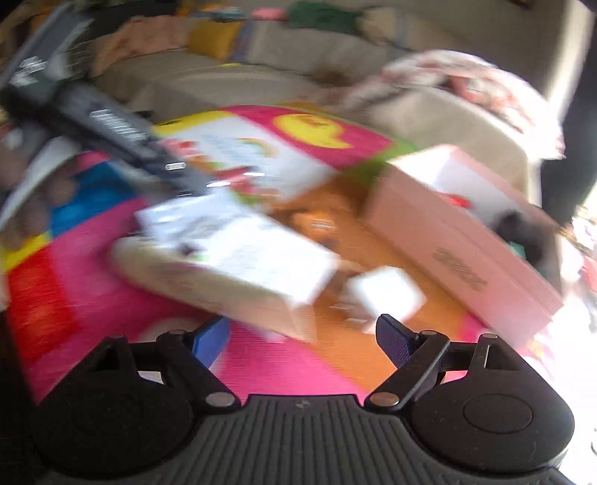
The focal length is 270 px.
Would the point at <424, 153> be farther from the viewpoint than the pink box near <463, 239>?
Yes

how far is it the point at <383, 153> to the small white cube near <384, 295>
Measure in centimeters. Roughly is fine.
30

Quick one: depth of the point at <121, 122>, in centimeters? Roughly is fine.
13

